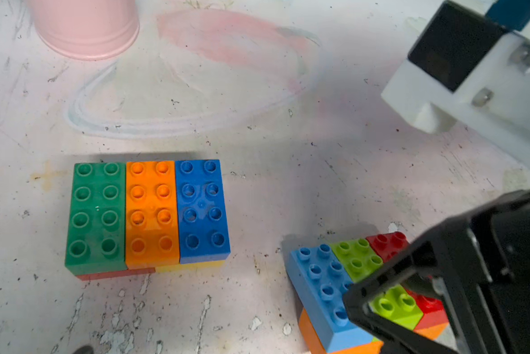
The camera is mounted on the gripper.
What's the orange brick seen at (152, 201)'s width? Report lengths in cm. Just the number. 3.1
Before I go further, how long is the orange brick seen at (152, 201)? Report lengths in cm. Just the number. 6.5
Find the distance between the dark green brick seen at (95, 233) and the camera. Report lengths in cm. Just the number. 18.2
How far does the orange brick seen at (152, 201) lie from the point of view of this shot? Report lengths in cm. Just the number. 19.7
